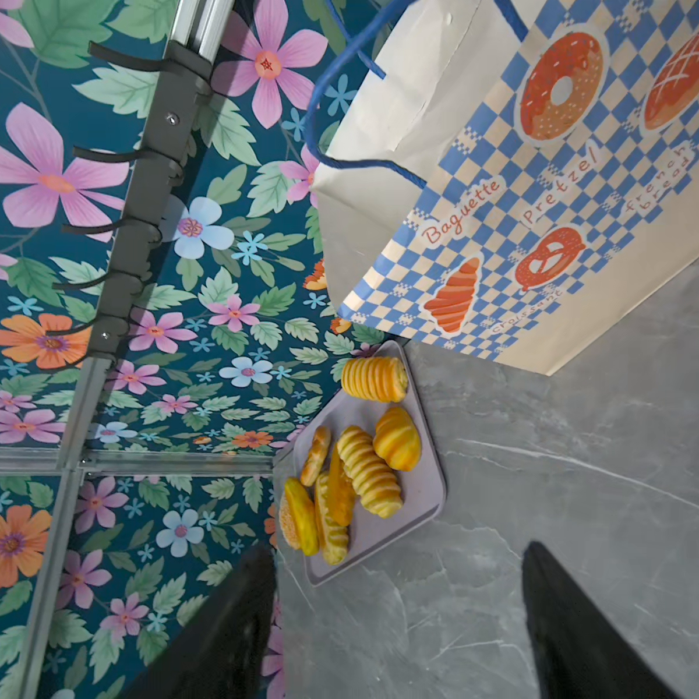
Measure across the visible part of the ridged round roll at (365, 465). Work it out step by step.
Physical size ≈ 13.8 cm
Endpoints: (346, 429), (392, 515)
Size in the image = √((392 − 346)² + (515 − 429)²) = 98 px
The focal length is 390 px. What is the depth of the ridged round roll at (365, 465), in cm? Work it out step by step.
Depth = focal length × physical size / size in the image = 390 × 13.8 / 98 = 54.9 cm
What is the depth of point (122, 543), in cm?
75.5
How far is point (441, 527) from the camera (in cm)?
51.7
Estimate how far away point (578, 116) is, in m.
0.213
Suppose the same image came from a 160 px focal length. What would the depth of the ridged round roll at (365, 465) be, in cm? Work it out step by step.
Depth = focal length × physical size / size in the image = 160 × 13.8 / 98 = 22.5 cm
